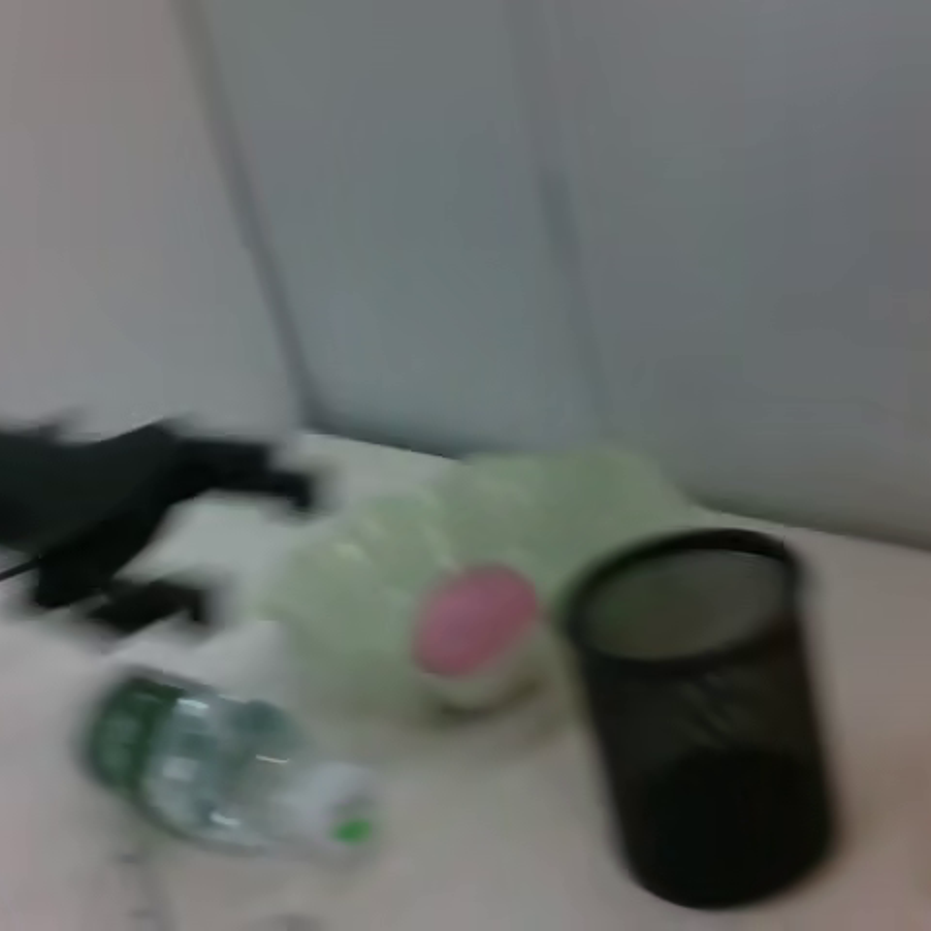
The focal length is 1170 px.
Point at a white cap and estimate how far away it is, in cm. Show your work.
Location: (330, 800)
Edge pixels: (282, 809), (373, 809)
Size in the image = 373 − 282 = 91 px
Real size ≈ 3.5 cm
Depth = focal length × real size / size in the image = 1170 × 3.5 / 91 = 45.0 cm
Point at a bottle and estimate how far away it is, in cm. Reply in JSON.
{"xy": [224, 770], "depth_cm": 48.0}
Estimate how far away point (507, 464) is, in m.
0.669
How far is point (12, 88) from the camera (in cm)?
85.7
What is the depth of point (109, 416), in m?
0.946
